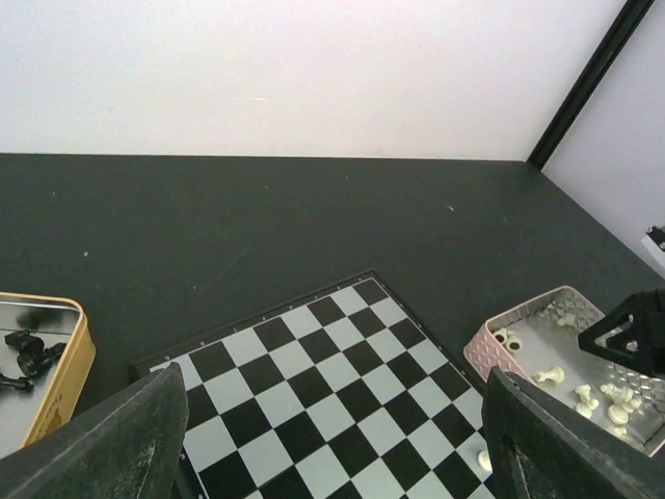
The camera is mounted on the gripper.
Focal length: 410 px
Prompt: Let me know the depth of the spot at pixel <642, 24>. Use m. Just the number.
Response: 0.715

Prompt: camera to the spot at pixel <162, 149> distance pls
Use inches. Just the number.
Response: 24.1

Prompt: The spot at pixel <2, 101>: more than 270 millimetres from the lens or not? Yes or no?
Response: yes

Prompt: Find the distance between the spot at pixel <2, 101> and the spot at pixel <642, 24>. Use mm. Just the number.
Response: 1005

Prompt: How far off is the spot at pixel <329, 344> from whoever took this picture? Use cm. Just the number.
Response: 39.8

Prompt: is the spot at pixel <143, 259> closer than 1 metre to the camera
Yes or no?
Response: yes

